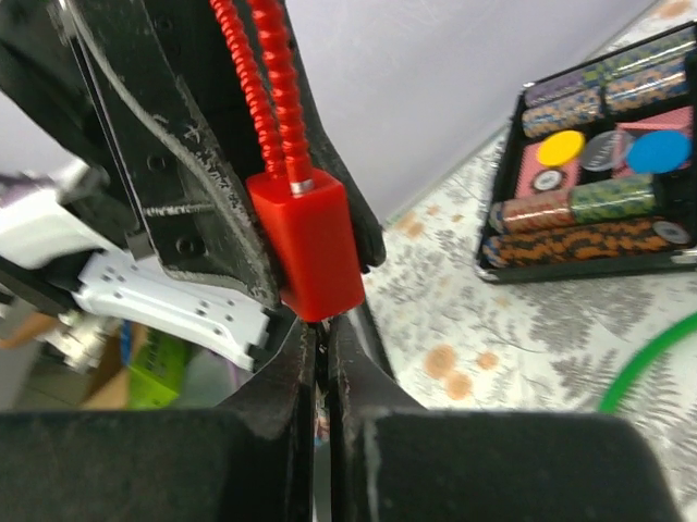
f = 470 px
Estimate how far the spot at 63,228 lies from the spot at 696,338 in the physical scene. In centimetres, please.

49.3 centimeters

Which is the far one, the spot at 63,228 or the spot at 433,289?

The spot at 433,289

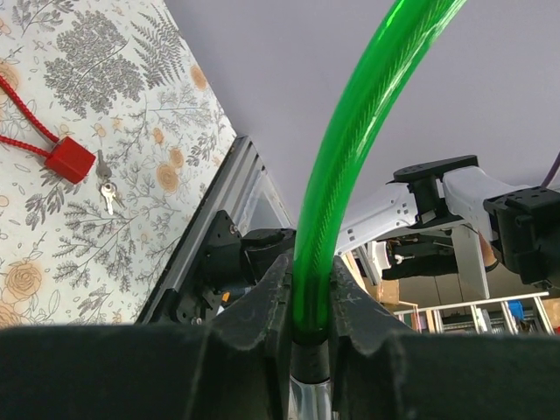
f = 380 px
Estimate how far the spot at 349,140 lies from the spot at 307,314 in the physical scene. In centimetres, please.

5.2 centimeters

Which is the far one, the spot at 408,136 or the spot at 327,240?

The spot at 408,136

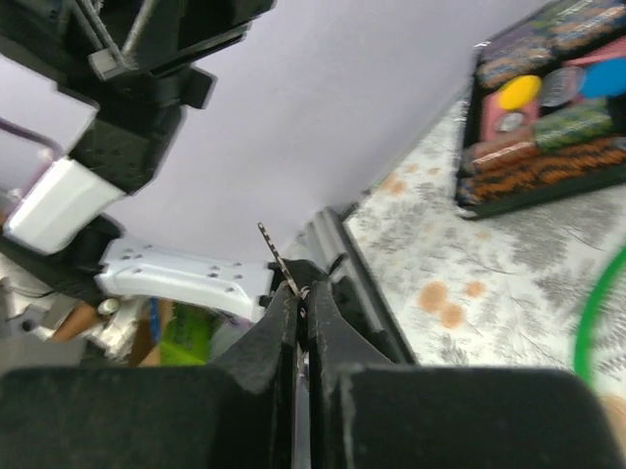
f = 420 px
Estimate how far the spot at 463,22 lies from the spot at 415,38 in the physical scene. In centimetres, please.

8.2 centimeters

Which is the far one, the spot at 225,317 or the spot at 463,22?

The spot at 225,317

